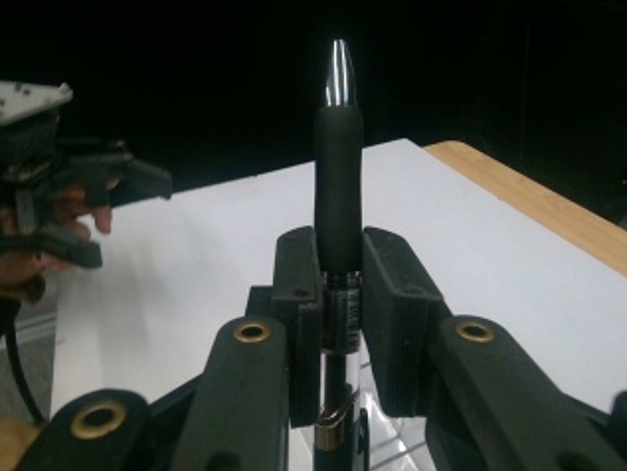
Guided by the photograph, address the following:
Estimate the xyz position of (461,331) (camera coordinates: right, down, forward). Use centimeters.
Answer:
(2.3, 1.5, 6.9)

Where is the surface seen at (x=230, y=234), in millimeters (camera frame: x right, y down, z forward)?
(-95, -1, 484)

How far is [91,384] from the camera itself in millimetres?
327

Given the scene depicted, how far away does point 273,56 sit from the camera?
91.0 cm

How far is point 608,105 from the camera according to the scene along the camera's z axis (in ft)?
4.677

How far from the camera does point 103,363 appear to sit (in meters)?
0.343

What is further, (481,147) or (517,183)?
(481,147)

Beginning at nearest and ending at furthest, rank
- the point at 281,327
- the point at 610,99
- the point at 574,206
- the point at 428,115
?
the point at 281,327
the point at 574,206
the point at 428,115
the point at 610,99

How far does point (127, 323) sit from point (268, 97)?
688mm

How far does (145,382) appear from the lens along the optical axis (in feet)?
1.073

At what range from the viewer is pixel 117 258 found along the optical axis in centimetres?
45.2

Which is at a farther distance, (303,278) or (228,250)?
(228,250)

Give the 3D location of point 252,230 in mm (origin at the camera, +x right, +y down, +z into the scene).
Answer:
(-71, -6, 491)

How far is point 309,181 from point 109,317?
30.5 cm

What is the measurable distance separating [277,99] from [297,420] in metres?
0.953

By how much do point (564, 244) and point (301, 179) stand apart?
1.043 feet

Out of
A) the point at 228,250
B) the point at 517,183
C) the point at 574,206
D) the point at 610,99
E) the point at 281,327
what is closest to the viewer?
the point at 281,327

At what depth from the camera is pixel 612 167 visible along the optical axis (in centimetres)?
152.0

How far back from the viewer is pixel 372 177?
58.4 centimetres

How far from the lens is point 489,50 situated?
1315mm

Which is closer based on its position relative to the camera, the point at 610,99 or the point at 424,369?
the point at 424,369

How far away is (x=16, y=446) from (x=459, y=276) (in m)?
0.410

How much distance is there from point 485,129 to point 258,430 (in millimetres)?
1610
